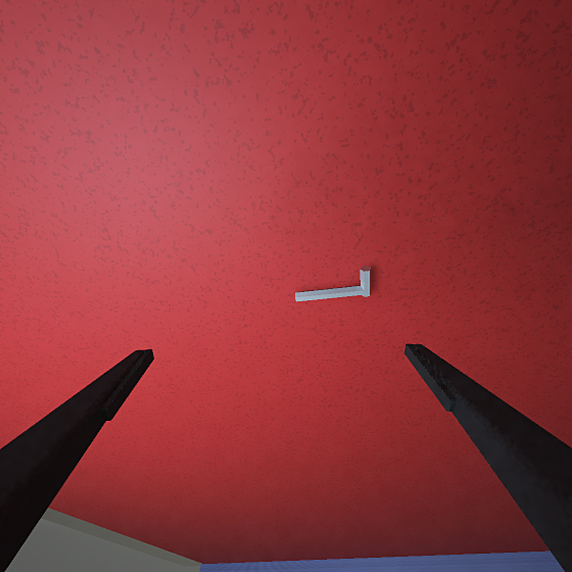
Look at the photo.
Looking through the camera, the hex key located at (341, 291) is about 8 inches away.
Comparing the surface at (163, 65) and the surface at (39, 332), the smaller distance from the camera belongs to the surface at (163, 65).
Measured point to point, the surface at (163, 65) and the surface at (39, 332) are 10 inches apart.
Depth comparison of the surface at (277, 496) and the surface at (111, 358): the farther is the surface at (277, 496).
Seen from the camera, the surface at (151, 303) lies at a depth of 9 inches.
